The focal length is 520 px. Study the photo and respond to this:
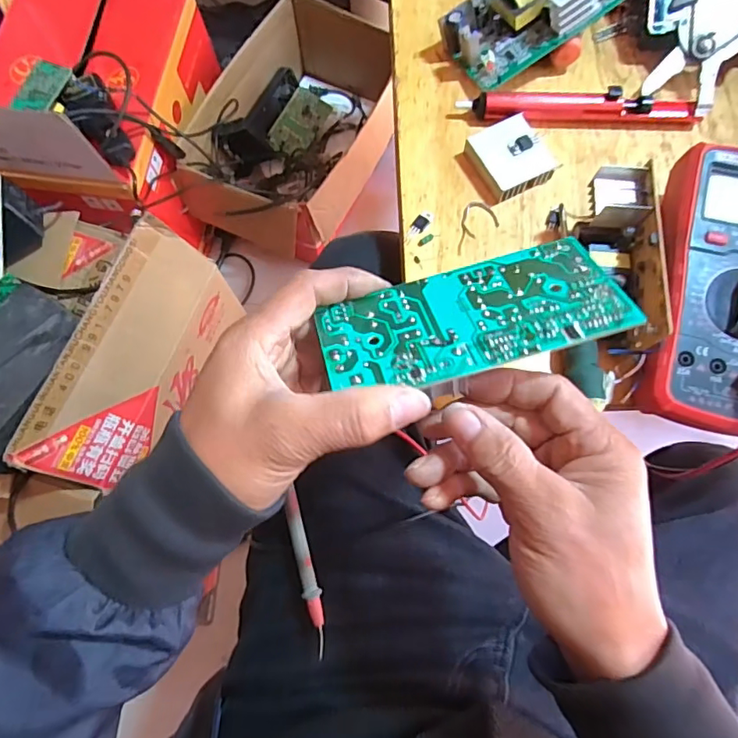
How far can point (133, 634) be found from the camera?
22.3 cm

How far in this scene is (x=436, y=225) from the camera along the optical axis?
1.277 feet

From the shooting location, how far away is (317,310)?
0.28m

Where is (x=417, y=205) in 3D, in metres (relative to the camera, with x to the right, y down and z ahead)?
(0.037, -0.124, 0.395)

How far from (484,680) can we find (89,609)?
0.28 m

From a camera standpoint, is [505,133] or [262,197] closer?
[505,133]

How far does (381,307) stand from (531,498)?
4.68 inches

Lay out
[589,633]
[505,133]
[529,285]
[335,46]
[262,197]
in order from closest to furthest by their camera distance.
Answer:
[589,633], [529,285], [505,133], [262,197], [335,46]

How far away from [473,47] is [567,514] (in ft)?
1.18

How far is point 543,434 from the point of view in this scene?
27.0cm

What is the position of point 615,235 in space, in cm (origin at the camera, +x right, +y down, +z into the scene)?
(16.3, -8.8, 34.7)

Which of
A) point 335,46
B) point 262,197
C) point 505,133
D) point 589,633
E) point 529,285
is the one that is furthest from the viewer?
point 335,46

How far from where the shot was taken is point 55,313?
576mm

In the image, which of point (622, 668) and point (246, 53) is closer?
point (622, 668)

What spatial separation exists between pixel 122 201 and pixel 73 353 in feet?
1.04

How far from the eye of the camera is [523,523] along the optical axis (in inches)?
9.10

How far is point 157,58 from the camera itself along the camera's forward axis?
2.611 feet

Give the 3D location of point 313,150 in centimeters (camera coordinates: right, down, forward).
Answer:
(-10.5, -41.2, 98.6)

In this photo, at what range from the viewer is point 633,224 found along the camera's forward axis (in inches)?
13.15

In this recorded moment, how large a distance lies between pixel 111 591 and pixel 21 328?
466mm

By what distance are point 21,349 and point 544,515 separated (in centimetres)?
57.8

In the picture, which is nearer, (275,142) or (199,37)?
(199,37)

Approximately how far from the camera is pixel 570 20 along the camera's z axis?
38.9cm
